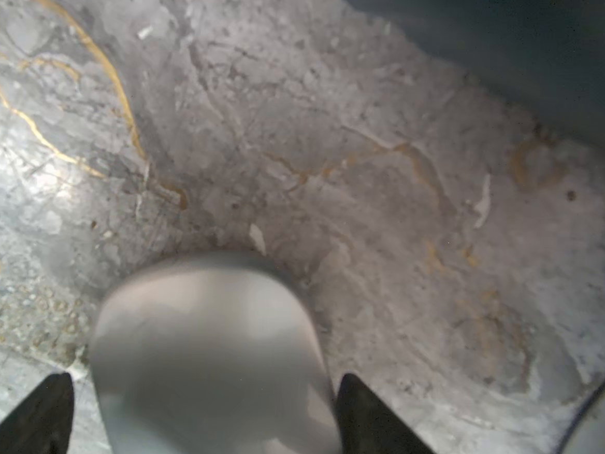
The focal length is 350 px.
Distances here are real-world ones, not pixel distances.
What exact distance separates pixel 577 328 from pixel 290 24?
0.369ft

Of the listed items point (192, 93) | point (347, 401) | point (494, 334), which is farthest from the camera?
point (494, 334)

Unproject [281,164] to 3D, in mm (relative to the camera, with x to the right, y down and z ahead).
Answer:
(-5, -14, 81)

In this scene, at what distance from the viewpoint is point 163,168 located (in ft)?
0.243

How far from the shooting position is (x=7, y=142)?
0.203ft

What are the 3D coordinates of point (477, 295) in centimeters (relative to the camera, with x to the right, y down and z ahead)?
(4.4, 1.6, 11.1)

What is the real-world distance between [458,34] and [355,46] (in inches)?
0.80

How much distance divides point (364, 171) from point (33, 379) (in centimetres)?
10.7

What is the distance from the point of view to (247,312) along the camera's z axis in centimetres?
8.2

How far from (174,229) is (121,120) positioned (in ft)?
0.090

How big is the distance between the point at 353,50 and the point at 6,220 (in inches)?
3.45

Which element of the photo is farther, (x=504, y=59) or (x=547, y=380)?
(x=547, y=380)

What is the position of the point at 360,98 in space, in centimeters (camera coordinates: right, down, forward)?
(1.2, -2.6, 8.0)

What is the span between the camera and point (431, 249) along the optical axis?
0.101 metres

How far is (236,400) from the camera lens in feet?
0.271

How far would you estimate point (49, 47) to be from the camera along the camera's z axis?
0.188 ft

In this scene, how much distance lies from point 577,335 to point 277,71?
0.363 ft

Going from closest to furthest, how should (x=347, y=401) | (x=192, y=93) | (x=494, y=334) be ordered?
(x=192, y=93) → (x=347, y=401) → (x=494, y=334)

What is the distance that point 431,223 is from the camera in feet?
0.322

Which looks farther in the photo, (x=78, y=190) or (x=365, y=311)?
(x=365, y=311)

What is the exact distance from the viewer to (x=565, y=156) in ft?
0.324

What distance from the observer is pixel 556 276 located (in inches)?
4.50

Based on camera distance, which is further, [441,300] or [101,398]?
[441,300]
